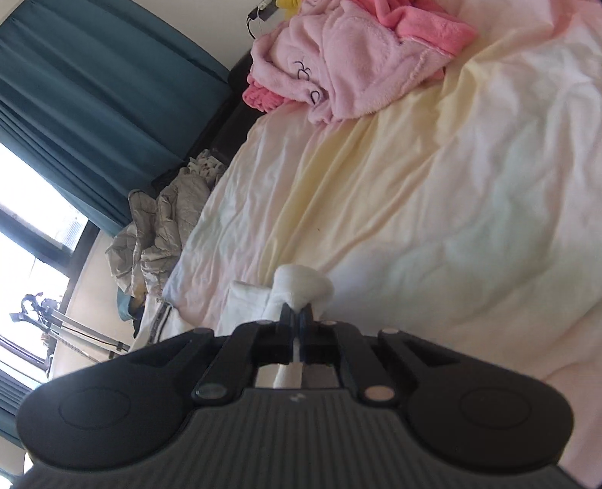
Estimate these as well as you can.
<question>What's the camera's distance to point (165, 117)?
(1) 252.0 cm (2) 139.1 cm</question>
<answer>2</answer>
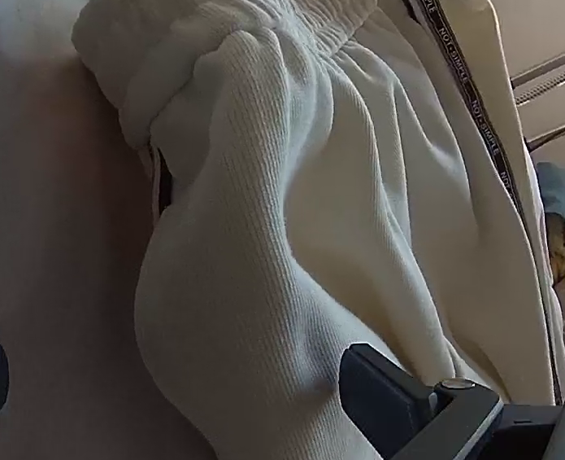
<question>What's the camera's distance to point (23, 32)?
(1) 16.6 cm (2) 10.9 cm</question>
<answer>1</answer>
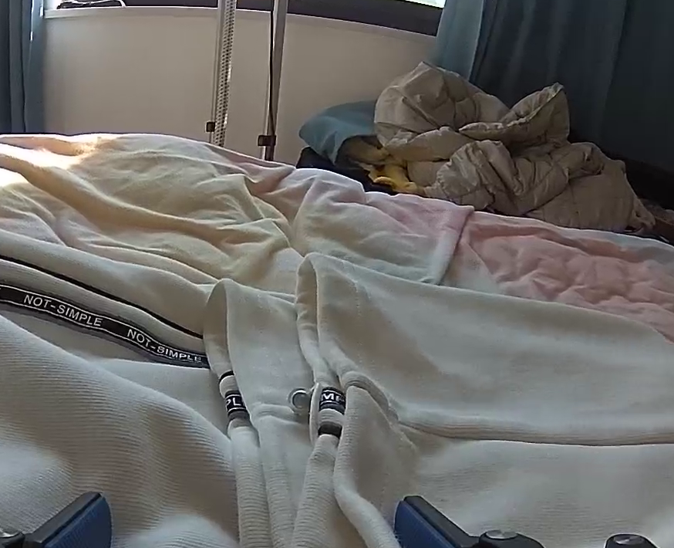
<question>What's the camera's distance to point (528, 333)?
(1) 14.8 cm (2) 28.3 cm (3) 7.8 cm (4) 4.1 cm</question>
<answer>2</answer>
